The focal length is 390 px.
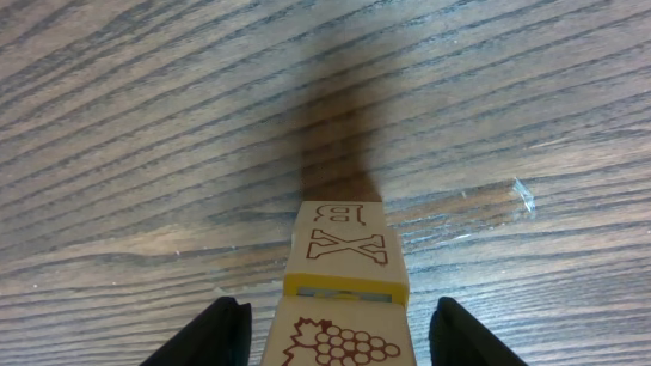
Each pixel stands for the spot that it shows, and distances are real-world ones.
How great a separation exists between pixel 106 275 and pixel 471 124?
16.1 centimetres

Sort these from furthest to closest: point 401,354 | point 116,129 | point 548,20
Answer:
1. point 116,129
2. point 548,20
3. point 401,354

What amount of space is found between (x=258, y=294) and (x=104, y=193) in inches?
2.95

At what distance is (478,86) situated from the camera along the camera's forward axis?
0.13 meters

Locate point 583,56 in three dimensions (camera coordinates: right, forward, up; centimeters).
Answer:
(8.4, 12.6, 4.1)

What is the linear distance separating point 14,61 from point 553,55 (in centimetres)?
19.0

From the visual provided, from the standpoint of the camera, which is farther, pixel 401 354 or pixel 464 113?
pixel 464 113

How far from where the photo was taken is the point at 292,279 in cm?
9.7

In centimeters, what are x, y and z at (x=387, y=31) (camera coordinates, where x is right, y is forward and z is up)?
(2.1, 12.8, 5.0)

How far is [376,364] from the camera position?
74 millimetres

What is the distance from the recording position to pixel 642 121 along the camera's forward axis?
0.13 metres

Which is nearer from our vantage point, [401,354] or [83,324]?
[401,354]

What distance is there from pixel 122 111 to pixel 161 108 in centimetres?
1.6

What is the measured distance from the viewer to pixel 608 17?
122 mm

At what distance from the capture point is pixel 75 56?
139mm

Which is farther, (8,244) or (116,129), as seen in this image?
(8,244)

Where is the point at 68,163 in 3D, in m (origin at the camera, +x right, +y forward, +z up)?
(-0.102, 0.153, 0.008)

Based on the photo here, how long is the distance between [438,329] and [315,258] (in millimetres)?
36

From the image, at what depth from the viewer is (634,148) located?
13.3cm

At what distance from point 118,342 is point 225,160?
0.11 meters

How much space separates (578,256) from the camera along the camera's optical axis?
5.81 inches

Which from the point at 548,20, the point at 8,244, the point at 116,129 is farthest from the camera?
the point at 8,244

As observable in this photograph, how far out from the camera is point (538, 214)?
0.471 feet
